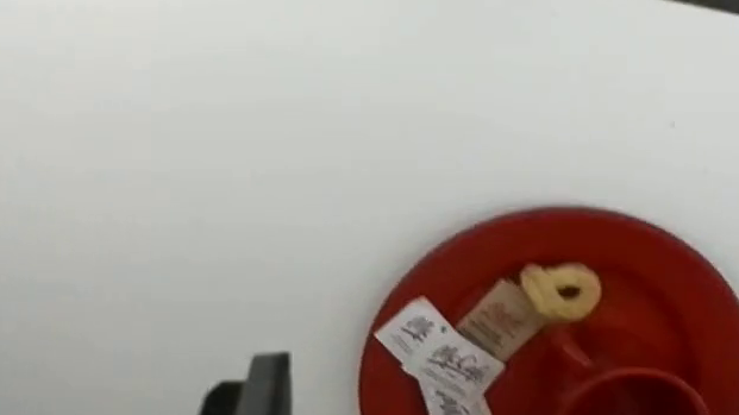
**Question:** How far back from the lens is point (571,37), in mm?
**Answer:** 538 millimetres

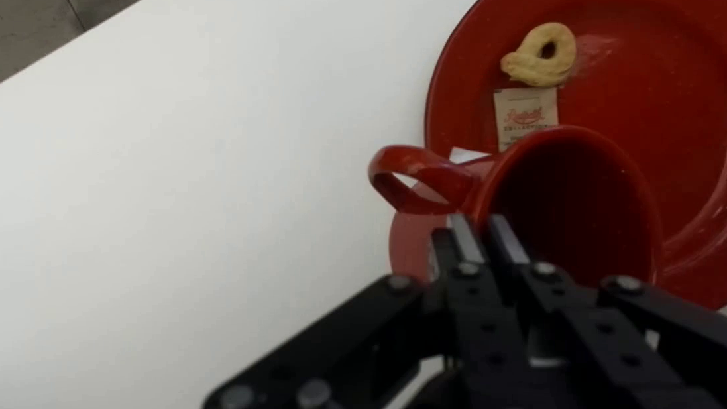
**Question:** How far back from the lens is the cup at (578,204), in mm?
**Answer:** 216 millimetres

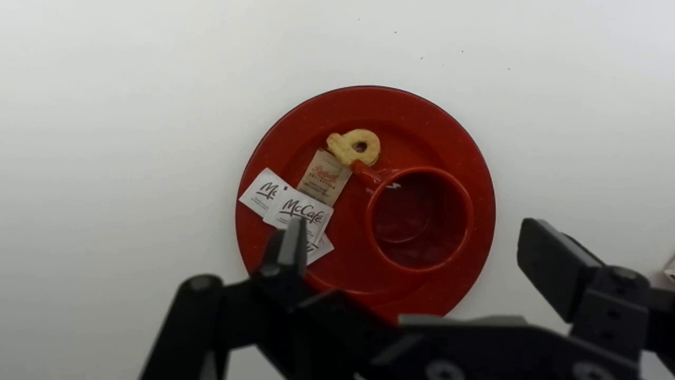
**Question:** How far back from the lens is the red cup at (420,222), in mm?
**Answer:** 401 millimetres

